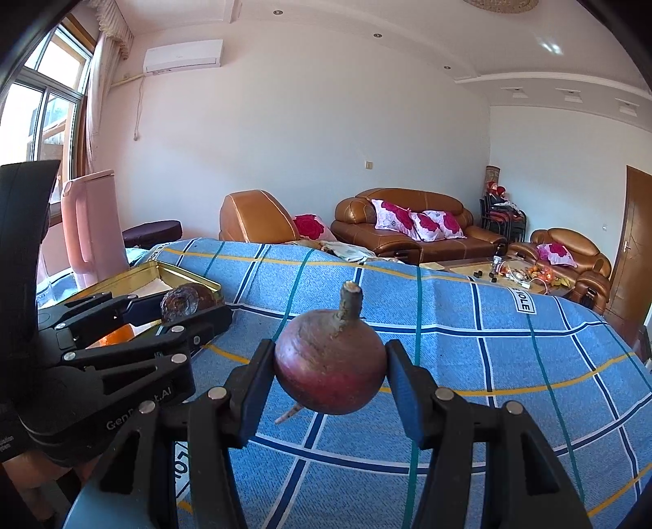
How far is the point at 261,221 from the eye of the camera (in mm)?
1230

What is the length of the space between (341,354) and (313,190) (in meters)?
2.643

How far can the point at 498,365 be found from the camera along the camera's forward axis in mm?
211

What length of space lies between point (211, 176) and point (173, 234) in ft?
2.433

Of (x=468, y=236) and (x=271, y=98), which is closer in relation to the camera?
(x=271, y=98)

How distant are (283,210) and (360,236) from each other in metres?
1.025

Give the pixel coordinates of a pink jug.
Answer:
(92, 228)

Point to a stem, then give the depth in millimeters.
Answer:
(350,302), 97 millimeters

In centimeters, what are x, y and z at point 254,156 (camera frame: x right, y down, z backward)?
(-73.5, -122.1, -216.3)

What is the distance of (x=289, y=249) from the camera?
1.200 ft

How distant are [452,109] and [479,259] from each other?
2334 millimetres

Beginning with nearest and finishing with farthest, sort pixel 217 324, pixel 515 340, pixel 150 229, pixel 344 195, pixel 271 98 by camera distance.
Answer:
pixel 217 324 < pixel 515 340 < pixel 150 229 < pixel 271 98 < pixel 344 195

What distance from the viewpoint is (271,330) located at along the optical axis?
28.6 cm

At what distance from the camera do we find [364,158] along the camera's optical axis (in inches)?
102.51

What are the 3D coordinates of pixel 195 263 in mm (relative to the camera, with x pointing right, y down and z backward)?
(-221, -29, -372)

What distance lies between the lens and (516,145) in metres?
2.772

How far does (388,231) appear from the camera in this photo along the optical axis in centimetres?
220.0

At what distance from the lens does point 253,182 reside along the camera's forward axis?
7.444 ft

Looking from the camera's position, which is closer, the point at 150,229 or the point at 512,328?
the point at 512,328
